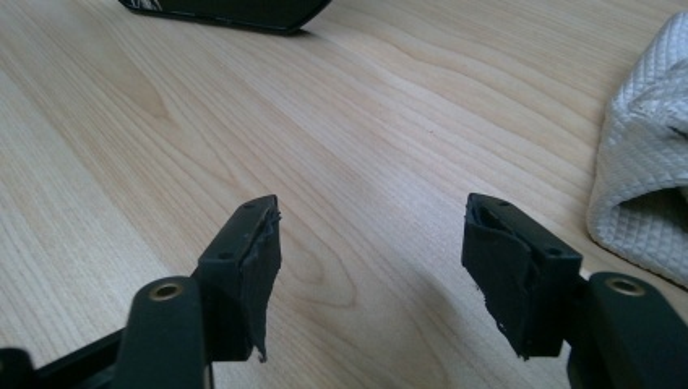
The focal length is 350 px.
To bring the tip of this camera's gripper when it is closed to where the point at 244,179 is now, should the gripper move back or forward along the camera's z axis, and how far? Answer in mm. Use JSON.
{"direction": "forward", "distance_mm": 30}

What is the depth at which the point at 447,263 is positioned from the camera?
0.122 m

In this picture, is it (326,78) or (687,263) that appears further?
(326,78)

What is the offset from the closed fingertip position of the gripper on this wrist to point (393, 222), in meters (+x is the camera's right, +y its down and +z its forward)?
(0.010, 0.004, 0.018)

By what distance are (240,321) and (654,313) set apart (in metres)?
0.071

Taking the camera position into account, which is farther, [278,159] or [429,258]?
[278,159]

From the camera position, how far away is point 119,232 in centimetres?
13.1

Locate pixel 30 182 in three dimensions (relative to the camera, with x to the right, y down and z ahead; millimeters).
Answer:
(-129, -5, 144)

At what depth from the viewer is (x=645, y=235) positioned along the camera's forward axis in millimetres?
116

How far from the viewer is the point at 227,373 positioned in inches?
4.18

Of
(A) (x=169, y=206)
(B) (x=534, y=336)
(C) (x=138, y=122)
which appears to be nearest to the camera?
(B) (x=534, y=336)

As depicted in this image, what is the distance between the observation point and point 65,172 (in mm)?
146

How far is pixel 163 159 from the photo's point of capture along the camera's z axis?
0.148 m

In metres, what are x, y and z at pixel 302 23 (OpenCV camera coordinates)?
(-0.021, -0.087, 0.179)

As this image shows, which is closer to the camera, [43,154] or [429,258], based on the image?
[429,258]

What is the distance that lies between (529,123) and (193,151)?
0.145 meters

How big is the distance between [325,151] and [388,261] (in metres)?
0.053

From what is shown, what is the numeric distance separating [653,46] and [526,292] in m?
0.145

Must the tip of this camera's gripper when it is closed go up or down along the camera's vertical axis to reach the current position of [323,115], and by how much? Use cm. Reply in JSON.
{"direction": "up", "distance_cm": 4.2}

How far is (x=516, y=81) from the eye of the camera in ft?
0.540

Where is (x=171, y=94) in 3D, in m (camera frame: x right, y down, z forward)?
(-0.082, -0.048, 0.168)

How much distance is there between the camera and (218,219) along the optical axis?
0.436 ft

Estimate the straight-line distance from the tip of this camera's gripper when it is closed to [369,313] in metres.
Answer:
0.032

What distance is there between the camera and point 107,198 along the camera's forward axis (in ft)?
0.457

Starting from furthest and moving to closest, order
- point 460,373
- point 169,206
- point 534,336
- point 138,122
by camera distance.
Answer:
point 138,122 > point 169,206 > point 460,373 > point 534,336

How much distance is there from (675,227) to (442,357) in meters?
0.088

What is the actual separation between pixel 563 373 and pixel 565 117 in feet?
0.344
